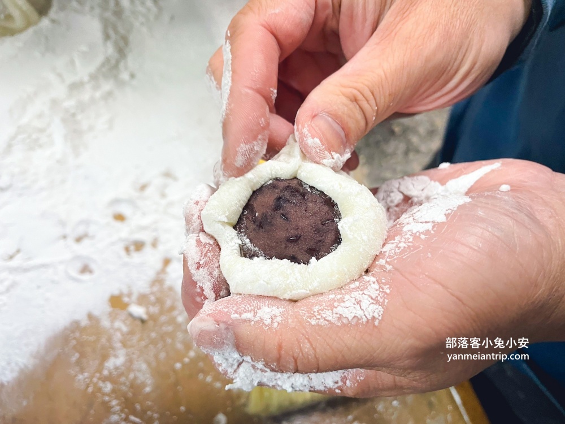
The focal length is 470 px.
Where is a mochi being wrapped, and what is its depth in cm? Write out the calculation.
Position in the image: (294, 227)
Edge pixels: (204, 229), (386, 227)
Size in pixels = sqrt((386 - 204)^2 + (229 - 227)^2) = 182 px
Real size ≈ 6.2 cm
Distance from the camera = focal length * real size / size in pixels = 470 * 6.2 / 182 = 16.0 cm
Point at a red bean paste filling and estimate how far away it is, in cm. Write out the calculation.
Position in the image: (288, 222)
Edge pixels: (235, 223), (340, 219)
Size in pixels = sqrt((340 - 235)^2 + (223 - 219)^2) = 105 px
Real size ≈ 3.6 cm
Distance from the camera = focal length * real size / size in pixels = 470 * 3.6 / 105 = 16.1 cm
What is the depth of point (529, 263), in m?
0.141
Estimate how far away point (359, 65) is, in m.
0.169
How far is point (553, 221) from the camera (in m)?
0.150
